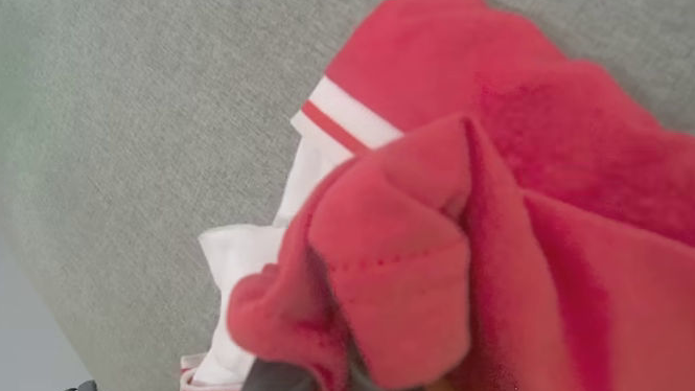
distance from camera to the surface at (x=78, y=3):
247 mm
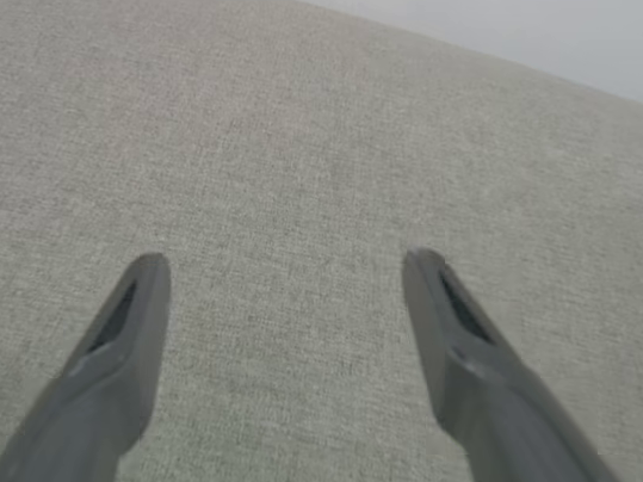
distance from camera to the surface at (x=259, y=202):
227 mm
